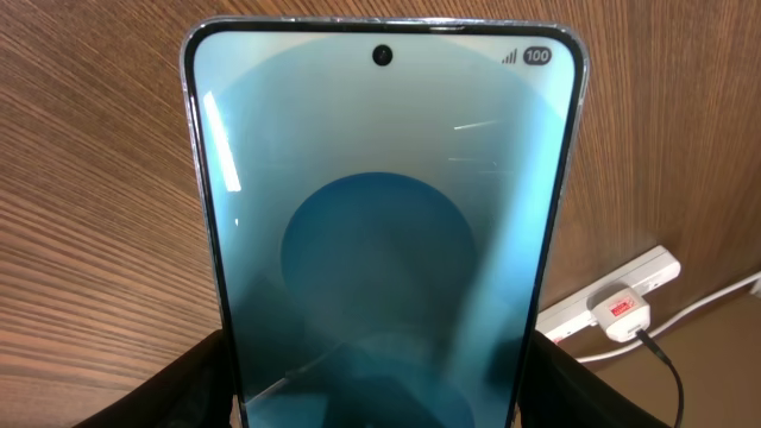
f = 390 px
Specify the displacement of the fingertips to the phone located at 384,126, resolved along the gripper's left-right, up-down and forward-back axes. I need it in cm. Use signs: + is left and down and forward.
[-0.2, -5.6, +0.0]
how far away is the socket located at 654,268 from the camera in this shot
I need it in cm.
40.2
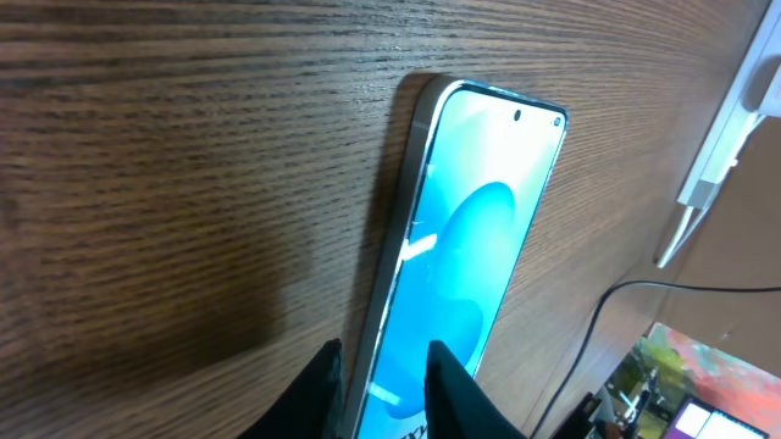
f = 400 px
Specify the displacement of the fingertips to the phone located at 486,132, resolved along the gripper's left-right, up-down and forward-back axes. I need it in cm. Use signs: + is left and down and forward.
[-2.7, -4.6, +3.8]
